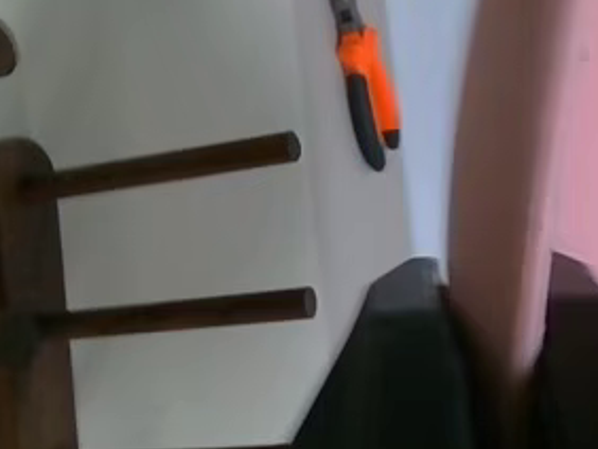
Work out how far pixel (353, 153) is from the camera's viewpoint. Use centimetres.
53.0 centimetres
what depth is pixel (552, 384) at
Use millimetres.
67 millimetres
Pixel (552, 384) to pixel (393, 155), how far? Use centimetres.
51.8 centimetres
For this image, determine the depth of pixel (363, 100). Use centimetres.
50.2 centimetres
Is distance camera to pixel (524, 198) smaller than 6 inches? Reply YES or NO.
YES
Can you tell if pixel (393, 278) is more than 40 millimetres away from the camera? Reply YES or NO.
YES
